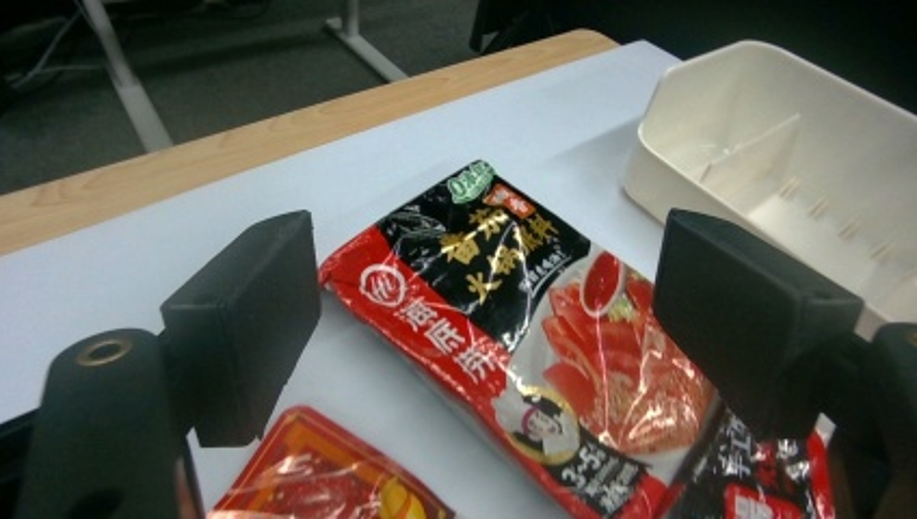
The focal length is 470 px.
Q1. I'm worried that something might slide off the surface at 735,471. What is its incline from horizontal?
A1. 1°.

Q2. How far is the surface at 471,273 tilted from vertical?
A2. 80°.

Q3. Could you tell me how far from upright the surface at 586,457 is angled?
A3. 78°.

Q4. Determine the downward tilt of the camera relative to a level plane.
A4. 50°.

